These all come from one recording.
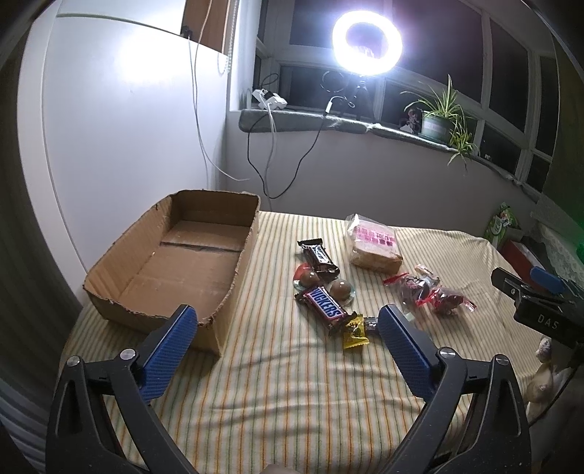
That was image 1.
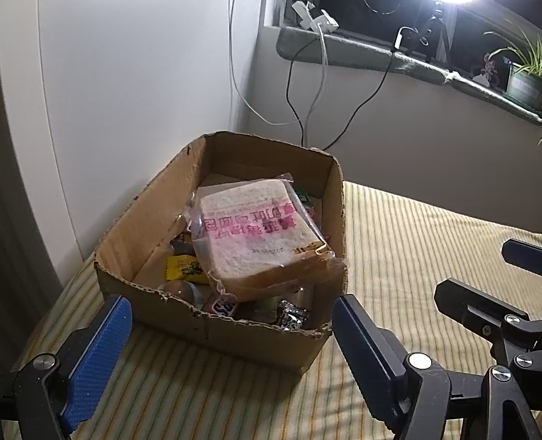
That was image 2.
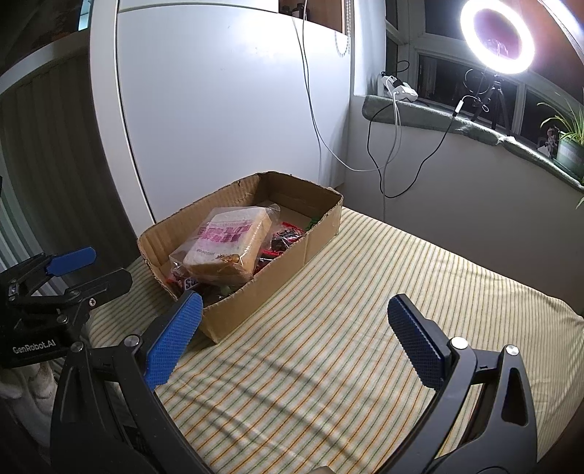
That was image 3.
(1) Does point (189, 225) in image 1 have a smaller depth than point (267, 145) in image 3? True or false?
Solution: True.
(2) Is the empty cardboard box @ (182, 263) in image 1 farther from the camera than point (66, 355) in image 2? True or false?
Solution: True.
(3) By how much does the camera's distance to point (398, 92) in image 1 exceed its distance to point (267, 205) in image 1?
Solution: 27.2 centimeters.
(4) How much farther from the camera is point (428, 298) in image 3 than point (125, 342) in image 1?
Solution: 5.9 centimeters.
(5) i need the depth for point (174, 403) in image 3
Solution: 14.4 centimeters.
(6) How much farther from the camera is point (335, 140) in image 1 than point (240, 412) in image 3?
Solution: 51.2 centimeters.
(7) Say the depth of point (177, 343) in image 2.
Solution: 21.3 centimeters.
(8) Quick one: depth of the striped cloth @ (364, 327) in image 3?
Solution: 22.0 centimeters.
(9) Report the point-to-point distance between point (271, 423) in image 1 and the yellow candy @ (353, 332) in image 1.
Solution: 12.8 centimeters.
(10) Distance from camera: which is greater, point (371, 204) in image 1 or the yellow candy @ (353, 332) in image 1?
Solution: Point (371, 204) in image 1.
